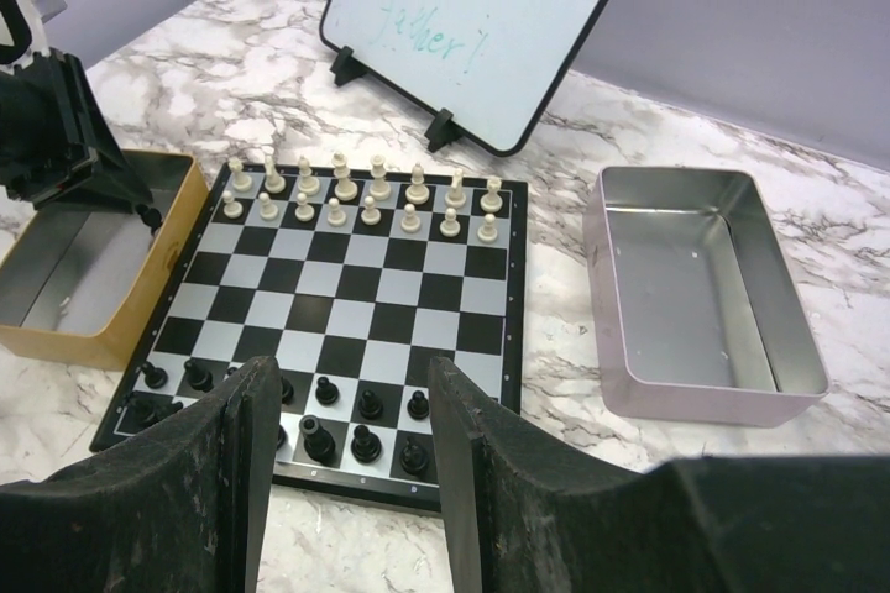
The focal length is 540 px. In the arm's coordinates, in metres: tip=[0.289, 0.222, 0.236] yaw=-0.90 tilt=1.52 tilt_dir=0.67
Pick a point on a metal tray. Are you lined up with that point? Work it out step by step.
Metal tray: pixel (708, 355)
Where the gripper would land if lowered straight down: (389, 547)
Gap right in the image ≈ 0.230 m
Gap up in the image ≈ 0.119 m
Image right, in the arm's axes = (cos(yaw), sin(yaw)) = (cos(-0.90), sin(-0.90)) = (0.622, -0.783)
Image up, in the arm's axes = (-sin(yaw), cos(yaw)) = (0.783, 0.622)
Move = gap right × image right + gap up × image up = 0.230 × (0.622, -0.783) + 0.119 × (0.783, 0.622) = (0.236, -0.106) m
Target = tip + move = (0.289, 0.222) + (0.236, -0.106) = (0.525, 0.116) m
Length of the move = √(0.236² + (-0.106)²) = 0.259 m
Lined up (within 0.02 m)? 0.259 ≥ 0.02, so no
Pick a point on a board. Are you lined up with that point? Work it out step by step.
Board: pixel (355, 299)
Where the gripper would land if lowered straight down: (389, 547)
Gap right in the image ≈ -0.021 m
Gap up in the image ≈ 0.171 m
Image right, in the arm's axes = (cos(yaw), sin(yaw)) = (cos(-0.90), sin(-0.90)) = (0.622, -0.783)
Image up, in the arm's axes = (-sin(yaw), cos(yaw)) = (0.783, 0.622)
Move = gap right × image right + gap up × image up = -0.021 × (0.622, -0.783) + 0.171 × (0.783, 0.622) = (0.121, 0.123) m
Target = tip + move = (0.289, 0.222) + (0.121, 0.123) = (0.410, 0.345) m
Length of the move = √(0.121² + 0.123²) = 0.173 m
Lined up (within 0.02 m)? 0.173 ≥ 0.02, so no
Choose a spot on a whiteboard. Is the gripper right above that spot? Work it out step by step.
Whiteboard: pixel (471, 54)
Where the gripper would land if lowered straight down: (389, 547)
Gap right in the image ≈ 0.088 m
Gap up in the image ≈ 0.389 m
Image right, in the arm's axes = (cos(yaw), sin(yaw)) = (cos(-0.90), sin(-0.90)) = (0.622, -0.783)
Image up, in the arm's axes = (-sin(yaw), cos(yaw)) = (0.783, 0.622)
Move = gap right × image right + gap up × image up = 0.088 × (0.622, -0.783) + 0.389 × (0.783, 0.622) = (0.359, 0.173) m
Target = tip + move = (0.289, 0.222) + (0.359, 0.173) = (0.648, 0.395) m
Length of the move = √(0.359² + 0.173²) = 0.399 m
Lined up (within 0.02 m)? 0.399 ≥ 0.02, so no
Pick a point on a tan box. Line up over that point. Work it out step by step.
Tan box: pixel (74, 287)
Where the gripper would land if lowered straight down: (389, 547)
Gap right in the image ≈ -0.263 m
Gap up in the image ≈ 0.209 m
Image right, in the arm's axes = (cos(yaw), sin(yaw)) = (cos(-0.90), sin(-0.90)) = (0.622, -0.783)
Image up, in the arm's axes = (-sin(yaw), cos(yaw)) = (0.783, 0.622)
Move = gap right × image right + gap up × image up = -0.263 × (0.622, -0.783) + 0.209 × (0.783, 0.622) = (0.000, 0.336) m
Target = tip + move = (0.289, 0.222) + (0.000, 0.336) = (0.289, 0.558) m
Length of the move = √(0.000² + 0.336²) = 0.336 m
Lined up before moving (within 0.02 m)? 0.336 ≥ 0.02, so no
